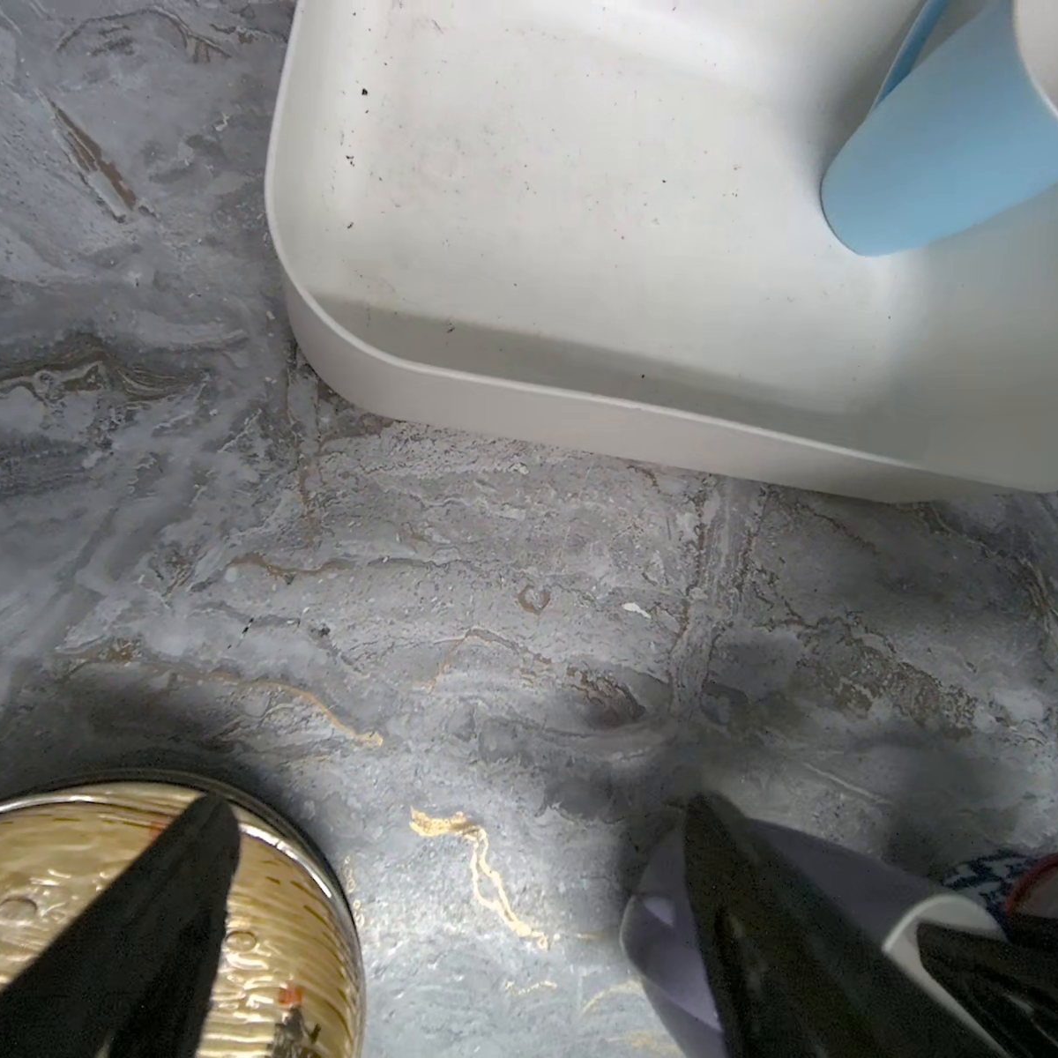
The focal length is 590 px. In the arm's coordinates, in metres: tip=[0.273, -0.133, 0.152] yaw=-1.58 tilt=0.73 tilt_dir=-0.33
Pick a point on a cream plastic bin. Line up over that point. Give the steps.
Cream plastic bin: at (568, 266)
Where the gripper would land: (355, 722)
Gap right in the image ≈ 0.094 m
Gap up in the image ≈ 0.194 m
Image right, in the arm's axes = (cos(yaw), sin(yaw)) = (cos(-1.58), sin(-1.58)) = (-0.009, -1.000)
Image up, in the arm's axes = (-sin(yaw), cos(yaw)) = (1.000, -0.009)
Move = gap right · image right + gap up · image up = 0.094 · (-0.009, -1.000) + 0.194 · (1.000, -0.009) = (0.193, -0.096) m
New position = tip + move = (0.273, -0.133) + (0.193, -0.096) = (0.466, -0.229) m
Distance to move = √(0.193² + (-0.096)²) = 0.216 m
Lined up before moving (within 0.02 m)? 0.216 ≥ 0.02, so no
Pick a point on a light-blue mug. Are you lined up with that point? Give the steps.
Light-blue mug: at (1020, 104)
Where the gripper would land: (355, 722)
Gap right in the image ≈ 0.250 m
Gap up in the image ≈ 0.228 m
Image right, in the arm's axes = (cos(yaw), sin(yaw)) = (cos(-1.58), sin(-1.58)) = (-0.009, -1.000)
Image up, in the arm's axes = (-sin(yaw), cos(yaw)) = (1.000, -0.009)
Move = gap right · image right + gap up · image up = 0.250 · (-0.009, -1.000) + 0.228 · (1.000, -0.009) = (0.226, -0.252) m
New position = tip + move = (0.273, -0.133) + (0.226, -0.252) = (0.499, -0.385) m
Distance to move = √(0.226² + (-0.252)²) = 0.338 m
Lined up (within 0.02 m)? 0.338 ≥ 0.02, so no
